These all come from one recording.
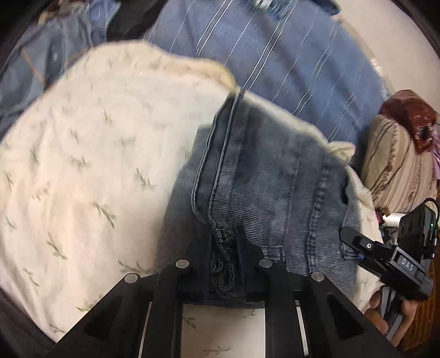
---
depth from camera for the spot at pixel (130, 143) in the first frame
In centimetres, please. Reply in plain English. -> From where the picture was taken, the spot at pixel (130, 143) in the first frame is about 15.5cm away.
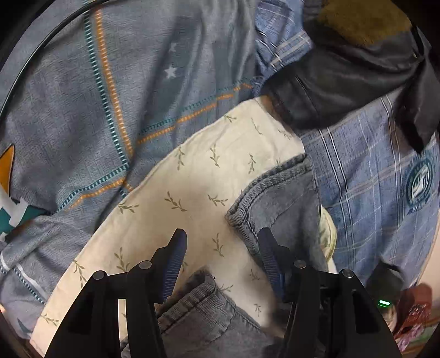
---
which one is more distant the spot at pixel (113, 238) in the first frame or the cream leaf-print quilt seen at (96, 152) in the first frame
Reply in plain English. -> Of the spot at pixel (113, 238) in the first frame and the cream leaf-print quilt seen at (96, 152) in the first frame, the one with the larger depth is the cream leaf-print quilt seen at (96, 152) in the first frame.
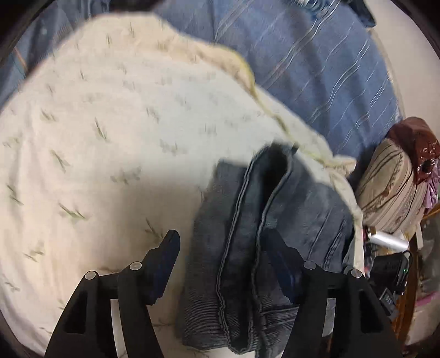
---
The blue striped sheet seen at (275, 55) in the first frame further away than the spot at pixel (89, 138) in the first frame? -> yes
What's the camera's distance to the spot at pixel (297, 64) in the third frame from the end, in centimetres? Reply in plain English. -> Measured from the camera, the spot at pixel (297, 64) in the third frame from the end is 35.2cm away.
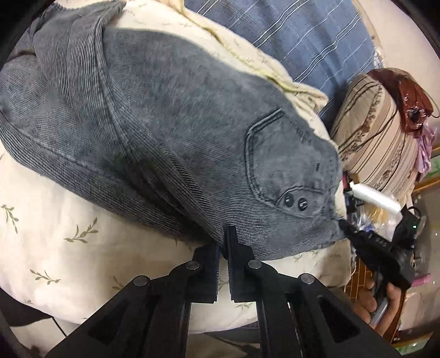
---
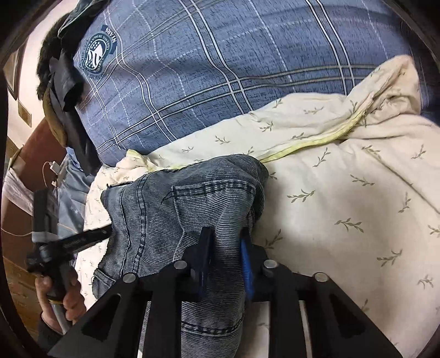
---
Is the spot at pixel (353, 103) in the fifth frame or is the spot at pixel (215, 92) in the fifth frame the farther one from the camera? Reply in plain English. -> Measured from the camera, the farther of the spot at pixel (353, 103) in the fifth frame and the spot at pixel (215, 92) in the fifth frame is the spot at pixel (215, 92) in the fifth frame.
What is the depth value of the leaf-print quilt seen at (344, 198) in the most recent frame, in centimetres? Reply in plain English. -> The distance from the camera to the leaf-print quilt seen at (344, 198) in the most recent frame is 12.5cm.
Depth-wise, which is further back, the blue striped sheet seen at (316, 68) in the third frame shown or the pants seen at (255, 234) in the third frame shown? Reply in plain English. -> Between the blue striped sheet seen at (316, 68) in the third frame shown and the pants seen at (255, 234) in the third frame shown, the more distant from the lens is the blue striped sheet.
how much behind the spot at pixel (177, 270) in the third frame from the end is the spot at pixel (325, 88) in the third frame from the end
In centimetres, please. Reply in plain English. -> The front-to-back separation from the spot at pixel (177, 270) in the third frame from the end back to the spot at pixel (325, 88) in the third frame from the end is 18.1cm.
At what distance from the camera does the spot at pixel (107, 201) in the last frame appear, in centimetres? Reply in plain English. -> Relative to the camera, the spot at pixel (107, 201) in the last frame sits at a depth of 19.5cm.
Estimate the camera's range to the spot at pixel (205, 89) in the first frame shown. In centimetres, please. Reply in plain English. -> The depth at the spot at pixel (205, 89) in the first frame shown is 30.6cm.
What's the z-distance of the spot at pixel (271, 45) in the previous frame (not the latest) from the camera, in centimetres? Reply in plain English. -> The spot at pixel (271, 45) in the previous frame (not the latest) appears at a camera distance of 22.4cm.
